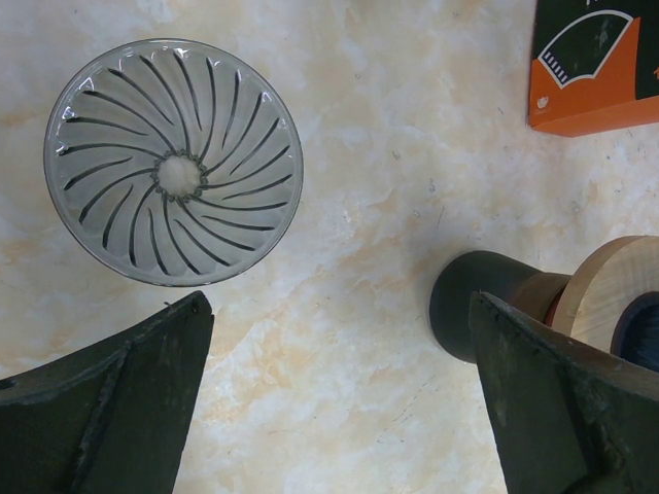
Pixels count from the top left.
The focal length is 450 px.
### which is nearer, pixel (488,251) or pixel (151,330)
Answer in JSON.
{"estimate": "pixel (151,330)"}

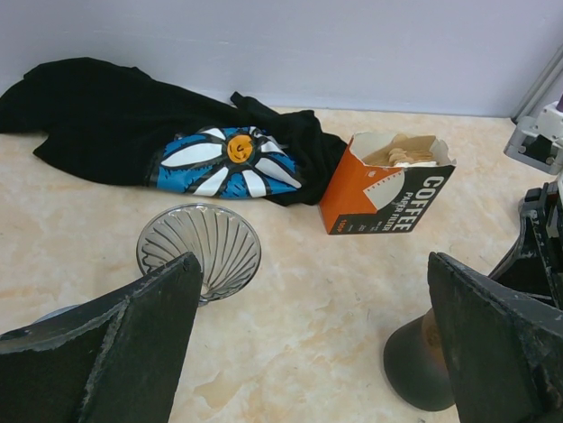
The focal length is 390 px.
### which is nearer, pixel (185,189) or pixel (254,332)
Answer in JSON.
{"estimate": "pixel (254,332)"}

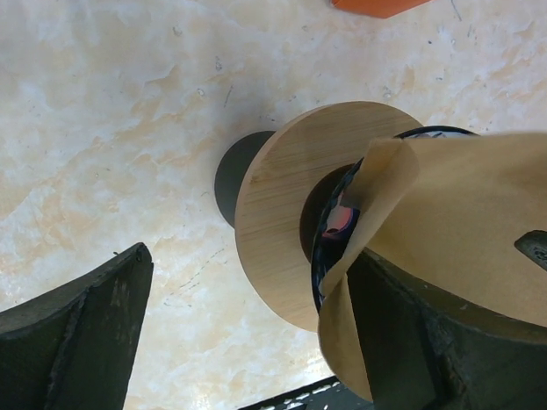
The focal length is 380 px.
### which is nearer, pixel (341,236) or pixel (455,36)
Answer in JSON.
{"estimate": "pixel (341,236)"}

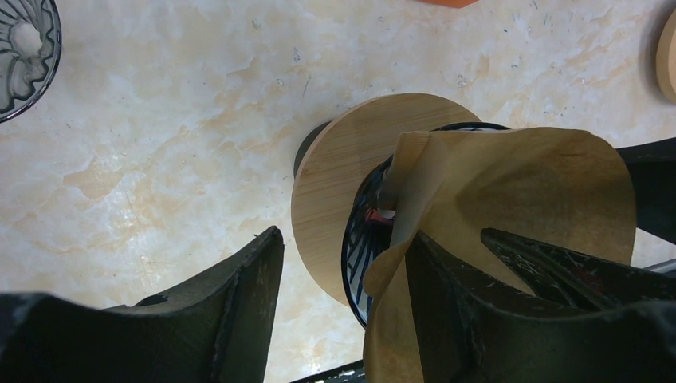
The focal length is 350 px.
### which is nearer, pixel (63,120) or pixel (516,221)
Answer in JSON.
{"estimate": "pixel (516,221)"}

